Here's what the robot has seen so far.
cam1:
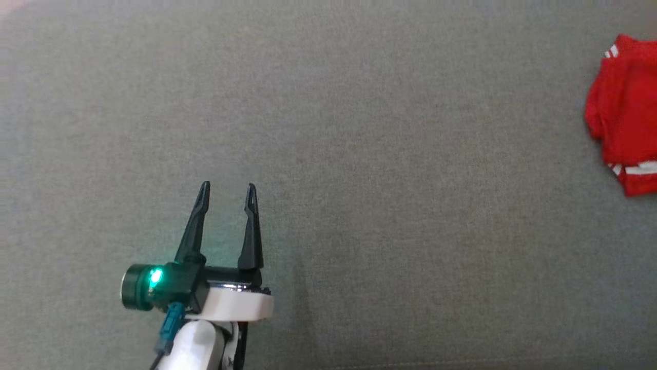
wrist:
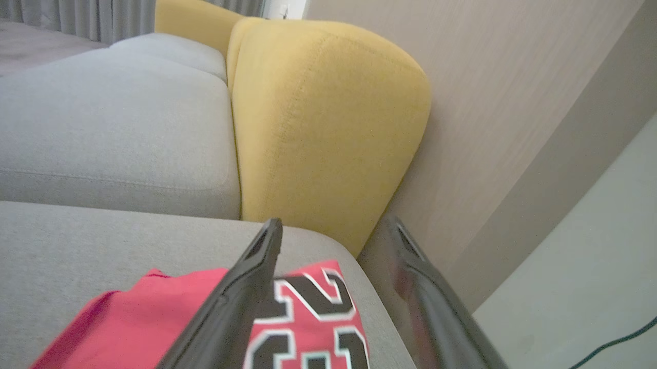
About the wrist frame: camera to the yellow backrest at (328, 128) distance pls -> 412 mm
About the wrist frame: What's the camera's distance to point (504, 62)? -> 371 mm
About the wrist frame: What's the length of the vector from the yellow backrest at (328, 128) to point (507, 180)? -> 284 mm
